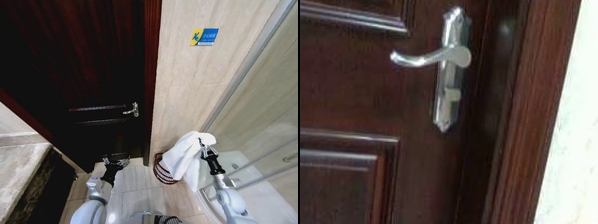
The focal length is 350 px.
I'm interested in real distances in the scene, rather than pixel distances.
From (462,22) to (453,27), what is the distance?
1.5 cm

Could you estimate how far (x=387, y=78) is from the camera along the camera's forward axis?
0.556 metres

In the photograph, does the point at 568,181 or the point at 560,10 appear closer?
the point at 560,10

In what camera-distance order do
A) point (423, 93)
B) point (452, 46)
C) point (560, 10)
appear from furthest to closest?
1. point (423, 93)
2. point (452, 46)
3. point (560, 10)

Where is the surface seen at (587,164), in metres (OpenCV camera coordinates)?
(0.224, 0.065, 0.583)

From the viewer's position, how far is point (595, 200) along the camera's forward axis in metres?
0.607

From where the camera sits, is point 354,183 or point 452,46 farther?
point 354,183

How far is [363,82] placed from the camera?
54.7 cm

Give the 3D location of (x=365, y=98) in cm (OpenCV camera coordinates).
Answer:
(-13.3, -1.6, 55.4)

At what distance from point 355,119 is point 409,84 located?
0.096m

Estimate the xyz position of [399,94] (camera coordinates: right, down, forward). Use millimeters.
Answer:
(-80, -21, 568)

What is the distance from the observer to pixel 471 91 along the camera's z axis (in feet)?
1.932

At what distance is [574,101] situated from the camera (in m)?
0.546

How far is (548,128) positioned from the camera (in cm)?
51.2

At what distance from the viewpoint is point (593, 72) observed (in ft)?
1.782

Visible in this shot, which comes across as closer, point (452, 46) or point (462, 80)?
point (452, 46)

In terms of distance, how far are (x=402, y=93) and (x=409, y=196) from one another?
14.3 cm

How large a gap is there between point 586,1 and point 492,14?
133 millimetres

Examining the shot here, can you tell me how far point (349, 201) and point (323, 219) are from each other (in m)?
0.049

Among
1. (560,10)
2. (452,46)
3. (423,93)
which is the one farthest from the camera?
(423,93)

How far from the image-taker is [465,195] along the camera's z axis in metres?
0.611

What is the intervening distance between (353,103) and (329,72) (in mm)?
51

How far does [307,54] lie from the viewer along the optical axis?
1.682ft
